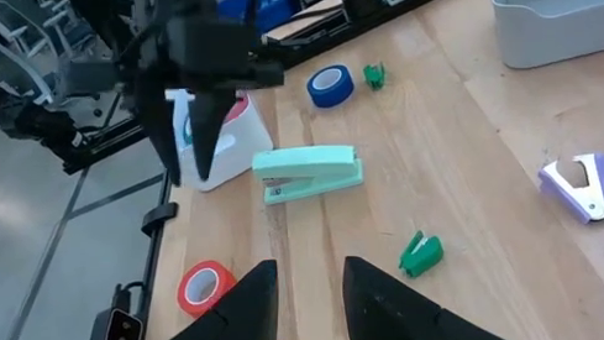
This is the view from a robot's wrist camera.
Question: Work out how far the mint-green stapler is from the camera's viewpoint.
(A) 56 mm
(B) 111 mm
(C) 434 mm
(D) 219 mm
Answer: C

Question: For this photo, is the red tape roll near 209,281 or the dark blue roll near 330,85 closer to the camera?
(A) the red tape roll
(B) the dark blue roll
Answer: A

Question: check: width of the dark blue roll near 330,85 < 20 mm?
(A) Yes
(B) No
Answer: B

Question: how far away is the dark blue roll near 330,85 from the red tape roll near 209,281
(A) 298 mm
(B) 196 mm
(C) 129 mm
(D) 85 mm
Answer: A

